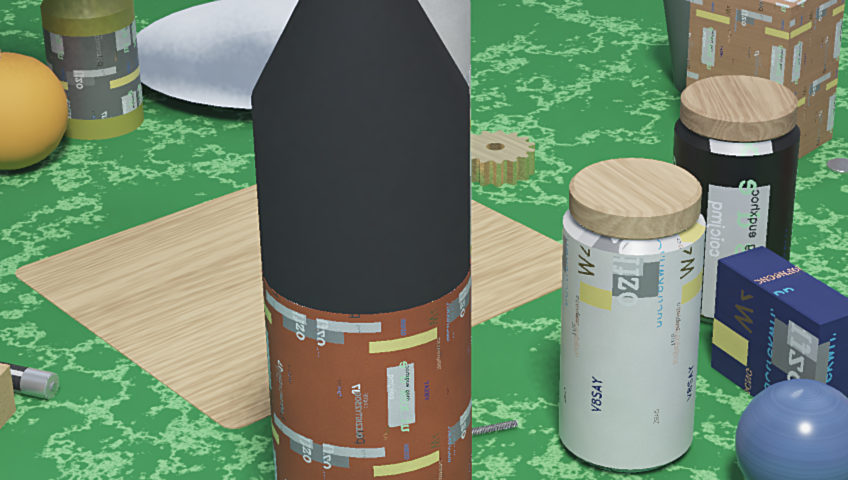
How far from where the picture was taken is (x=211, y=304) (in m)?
1.067

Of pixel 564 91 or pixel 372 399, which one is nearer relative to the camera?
pixel 372 399

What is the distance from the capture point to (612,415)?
0.890m

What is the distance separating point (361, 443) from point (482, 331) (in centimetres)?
27.6

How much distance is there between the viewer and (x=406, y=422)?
767 mm

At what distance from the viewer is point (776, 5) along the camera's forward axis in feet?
3.831

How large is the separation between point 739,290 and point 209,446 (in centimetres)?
28.3

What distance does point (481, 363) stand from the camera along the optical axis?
100.5 cm

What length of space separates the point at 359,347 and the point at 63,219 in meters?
0.472

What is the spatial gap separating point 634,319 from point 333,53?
233mm

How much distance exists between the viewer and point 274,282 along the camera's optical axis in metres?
0.756

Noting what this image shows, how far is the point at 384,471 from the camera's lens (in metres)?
0.775

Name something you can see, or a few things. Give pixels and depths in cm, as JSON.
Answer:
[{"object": "box", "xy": [777, 324], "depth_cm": 93.5}, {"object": "jar", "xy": [630, 313], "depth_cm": 86.3}]

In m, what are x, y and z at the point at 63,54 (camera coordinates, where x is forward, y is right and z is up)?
(1.254, -0.244, 0.126)

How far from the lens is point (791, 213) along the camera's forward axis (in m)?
1.019

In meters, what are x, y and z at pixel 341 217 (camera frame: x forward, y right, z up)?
(0.721, -0.032, 0.009)

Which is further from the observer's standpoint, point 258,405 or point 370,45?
point 258,405

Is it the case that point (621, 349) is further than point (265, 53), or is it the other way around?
point (265, 53)
